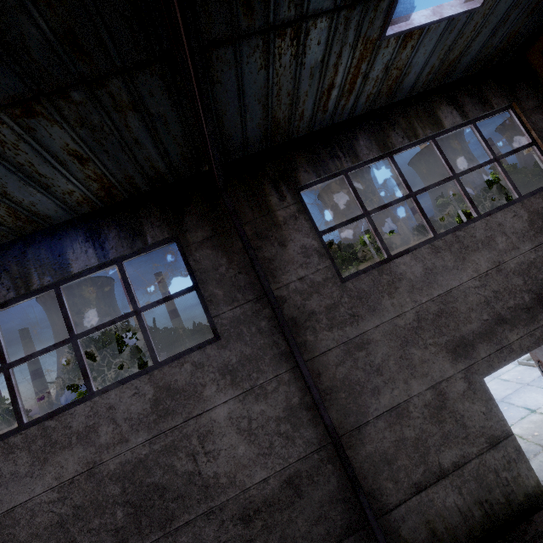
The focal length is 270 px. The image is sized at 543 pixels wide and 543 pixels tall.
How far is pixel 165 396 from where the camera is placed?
4.47 m

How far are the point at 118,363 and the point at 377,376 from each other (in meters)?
22.3

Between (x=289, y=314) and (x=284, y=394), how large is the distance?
136 centimetres

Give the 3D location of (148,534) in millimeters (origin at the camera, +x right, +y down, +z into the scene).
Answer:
(-1860, 3968, 4090)

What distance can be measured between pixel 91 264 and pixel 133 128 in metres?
2.44

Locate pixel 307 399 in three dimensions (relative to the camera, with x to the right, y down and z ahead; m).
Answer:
(0.61, 2.18, 4.63)

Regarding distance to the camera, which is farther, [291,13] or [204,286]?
[204,286]

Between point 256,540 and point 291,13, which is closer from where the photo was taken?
point 291,13

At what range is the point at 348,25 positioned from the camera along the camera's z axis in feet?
12.8

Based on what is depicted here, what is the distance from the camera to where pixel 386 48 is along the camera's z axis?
15.0 ft

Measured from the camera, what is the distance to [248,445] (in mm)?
4426

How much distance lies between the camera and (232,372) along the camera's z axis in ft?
15.2

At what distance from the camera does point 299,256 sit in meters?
5.10

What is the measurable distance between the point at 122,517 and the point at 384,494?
4.12 metres

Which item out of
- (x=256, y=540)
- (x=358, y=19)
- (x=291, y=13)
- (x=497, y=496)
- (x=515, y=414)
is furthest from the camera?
(x=515, y=414)

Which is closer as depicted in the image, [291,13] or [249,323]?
[291,13]

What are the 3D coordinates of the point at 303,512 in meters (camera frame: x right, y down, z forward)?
(0.50, 3.82, 4.30)

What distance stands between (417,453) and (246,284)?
13.4 ft

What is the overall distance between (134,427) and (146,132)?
15.0ft

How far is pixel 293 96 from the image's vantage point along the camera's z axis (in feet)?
15.1

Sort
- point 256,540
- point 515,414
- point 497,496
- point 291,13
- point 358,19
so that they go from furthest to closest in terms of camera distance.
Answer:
point 515,414 → point 497,496 → point 256,540 → point 358,19 → point 291,13

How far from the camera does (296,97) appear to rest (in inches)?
183

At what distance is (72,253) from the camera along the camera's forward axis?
481cm
